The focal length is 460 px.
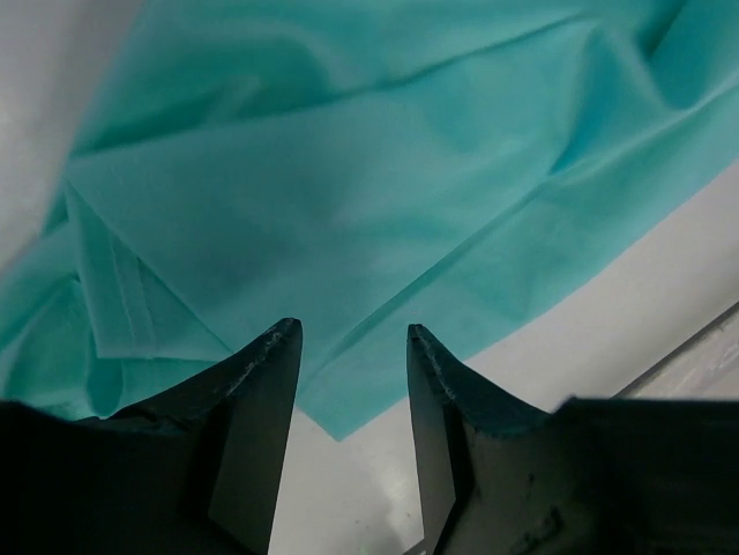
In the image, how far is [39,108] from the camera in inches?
5.02

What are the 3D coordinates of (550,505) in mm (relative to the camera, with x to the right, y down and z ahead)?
(17, 20, 41)

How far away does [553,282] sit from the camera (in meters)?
0.220

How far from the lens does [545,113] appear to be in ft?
0.640

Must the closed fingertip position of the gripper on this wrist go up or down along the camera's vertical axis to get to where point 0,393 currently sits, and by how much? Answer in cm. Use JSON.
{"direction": "down", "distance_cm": 2.1}

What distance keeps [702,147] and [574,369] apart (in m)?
0.199

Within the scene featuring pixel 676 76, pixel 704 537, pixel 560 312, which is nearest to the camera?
pixel 704 537

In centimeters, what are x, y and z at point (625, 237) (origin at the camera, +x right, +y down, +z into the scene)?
(12.1, -2.1, 21.2)

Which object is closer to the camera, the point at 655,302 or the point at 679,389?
the point at 655,302

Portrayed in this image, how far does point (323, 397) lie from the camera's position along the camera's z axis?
8.39 inches

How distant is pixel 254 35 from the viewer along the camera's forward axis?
0.139m

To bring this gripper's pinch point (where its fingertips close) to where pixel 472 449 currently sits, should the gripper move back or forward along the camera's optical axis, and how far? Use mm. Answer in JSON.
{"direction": "back", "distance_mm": 93}

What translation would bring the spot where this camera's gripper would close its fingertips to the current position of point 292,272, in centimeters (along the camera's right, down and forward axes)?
(-2.3, -2.0, 2.0)

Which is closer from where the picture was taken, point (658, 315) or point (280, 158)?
point (280, 158)

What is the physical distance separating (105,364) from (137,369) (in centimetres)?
1.1

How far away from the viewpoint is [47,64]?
0.124 meters

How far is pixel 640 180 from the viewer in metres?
0.203

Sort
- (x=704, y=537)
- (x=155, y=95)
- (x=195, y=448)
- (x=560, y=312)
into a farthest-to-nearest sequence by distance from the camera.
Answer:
(x=560, y=312), (x=155, y=95), (x=195, y=448), (x=704, y=537)

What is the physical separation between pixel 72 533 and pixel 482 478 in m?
0.044

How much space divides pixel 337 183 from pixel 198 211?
48 millimetres

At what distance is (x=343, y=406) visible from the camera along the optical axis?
21.9 centimetres

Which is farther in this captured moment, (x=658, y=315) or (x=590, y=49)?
(x=658, y=315)

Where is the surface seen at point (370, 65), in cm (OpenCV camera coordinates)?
(0.0, -7.7, 16.1)

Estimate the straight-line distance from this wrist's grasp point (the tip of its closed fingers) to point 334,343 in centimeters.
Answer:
5.2

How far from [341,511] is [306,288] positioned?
0.195 m

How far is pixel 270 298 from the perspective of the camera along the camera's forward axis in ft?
0.559

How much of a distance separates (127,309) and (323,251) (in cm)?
6.9
